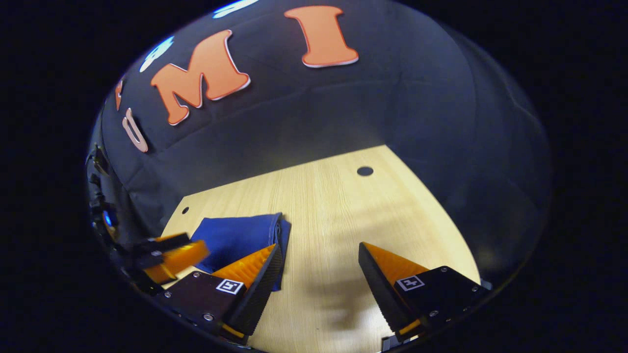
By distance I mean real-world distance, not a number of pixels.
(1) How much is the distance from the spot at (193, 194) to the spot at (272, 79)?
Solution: It comes to 0.774 m.
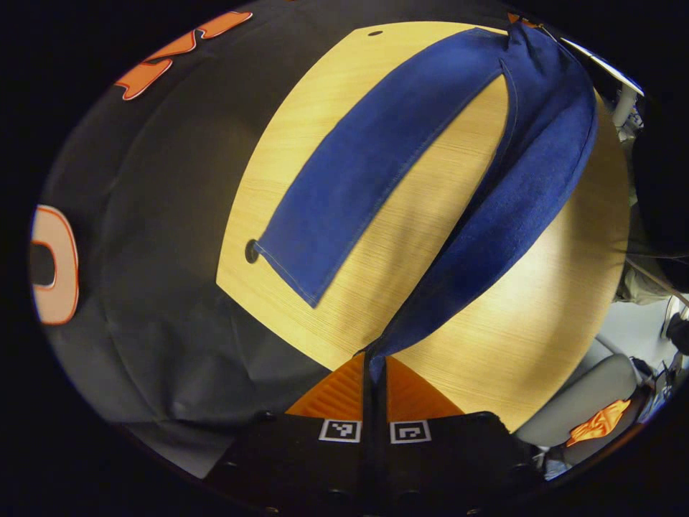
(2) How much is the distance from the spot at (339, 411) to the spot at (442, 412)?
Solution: It comes to 0.041 m.
